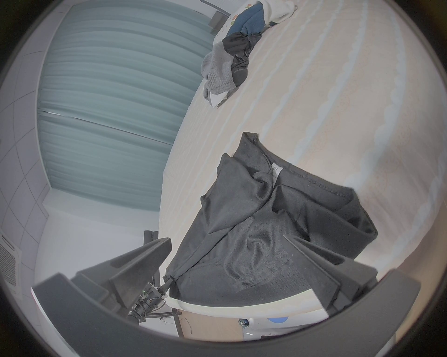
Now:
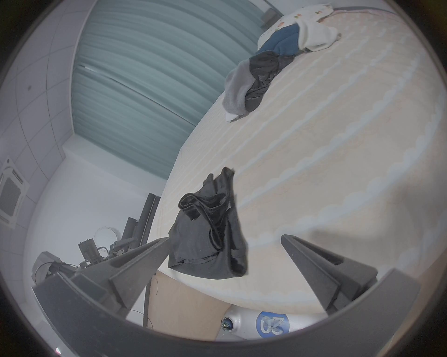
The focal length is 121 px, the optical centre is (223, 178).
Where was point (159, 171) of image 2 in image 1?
[147, 205]
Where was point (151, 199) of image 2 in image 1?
[149, 236]
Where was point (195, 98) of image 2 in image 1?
[165, 117]
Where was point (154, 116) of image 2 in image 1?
[127, 147]
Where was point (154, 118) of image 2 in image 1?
[128, 149]
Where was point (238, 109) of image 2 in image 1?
[227, 84]
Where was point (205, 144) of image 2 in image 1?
[194, 145]
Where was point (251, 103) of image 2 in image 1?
[238, 76]
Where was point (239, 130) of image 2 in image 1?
[237, 103]
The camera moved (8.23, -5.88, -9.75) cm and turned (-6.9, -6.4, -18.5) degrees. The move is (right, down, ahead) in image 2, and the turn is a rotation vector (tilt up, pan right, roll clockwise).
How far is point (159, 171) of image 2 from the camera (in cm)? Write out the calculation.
Same point in image 1: (147, 205)
Lens distortion: too large to triangulate
Depth ≈ 250.2 cm
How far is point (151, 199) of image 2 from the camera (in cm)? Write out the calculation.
Same point in image 1: (149, 236)
Lens distortion: too large to triangulate
Depth ≈ 231.6 cm
